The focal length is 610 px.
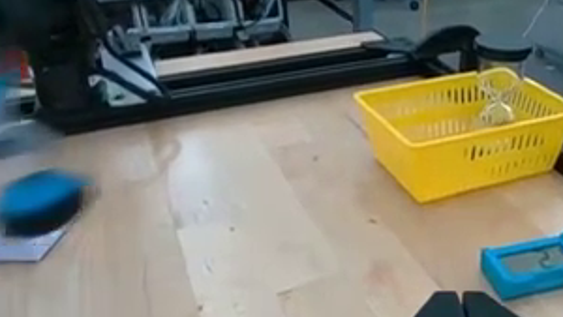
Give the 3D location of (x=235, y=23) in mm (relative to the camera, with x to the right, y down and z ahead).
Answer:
(-139, -446, 2136)

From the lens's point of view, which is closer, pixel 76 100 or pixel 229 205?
pixel 229 205

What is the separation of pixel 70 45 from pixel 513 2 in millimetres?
3441

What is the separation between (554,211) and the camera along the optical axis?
421 mm

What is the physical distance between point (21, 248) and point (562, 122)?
0.40 metres

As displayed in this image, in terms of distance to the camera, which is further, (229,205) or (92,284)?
(229,205)

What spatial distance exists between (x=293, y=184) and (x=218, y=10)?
5.874ft

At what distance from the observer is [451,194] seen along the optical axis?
0.45 metres

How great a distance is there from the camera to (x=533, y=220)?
1.362ft

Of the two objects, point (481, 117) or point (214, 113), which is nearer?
point (481, 117)

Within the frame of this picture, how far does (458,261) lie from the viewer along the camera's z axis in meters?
0.39

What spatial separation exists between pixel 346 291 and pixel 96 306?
151 millimetres

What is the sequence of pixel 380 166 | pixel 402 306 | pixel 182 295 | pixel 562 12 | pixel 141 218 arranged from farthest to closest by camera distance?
1. pixel 562 12
2. pixel 380 166
3. pixel 141 218
4. pixel 182 295
5. pixel 402 306

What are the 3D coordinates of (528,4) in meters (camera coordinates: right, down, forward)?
(1.460, -0.921, 3.483)

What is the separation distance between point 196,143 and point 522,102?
29.5 centimetres

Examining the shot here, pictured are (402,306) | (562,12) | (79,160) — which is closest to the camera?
(402,306)

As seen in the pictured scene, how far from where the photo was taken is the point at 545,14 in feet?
10.96

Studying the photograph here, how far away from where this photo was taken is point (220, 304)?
0.38m

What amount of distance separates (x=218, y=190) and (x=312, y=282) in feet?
0.48

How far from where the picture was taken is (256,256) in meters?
0.42

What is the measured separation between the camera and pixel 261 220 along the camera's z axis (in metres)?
0.46

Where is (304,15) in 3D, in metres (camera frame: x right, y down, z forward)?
(0.145, -0.775, 3.438)

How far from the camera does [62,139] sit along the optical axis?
2.030 feet
